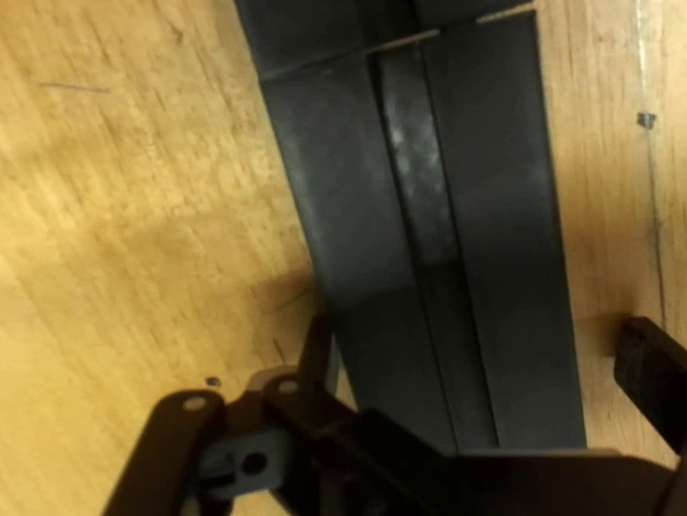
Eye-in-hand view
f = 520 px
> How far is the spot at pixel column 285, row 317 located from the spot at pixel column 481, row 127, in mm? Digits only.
78
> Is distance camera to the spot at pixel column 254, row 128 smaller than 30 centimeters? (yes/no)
yes
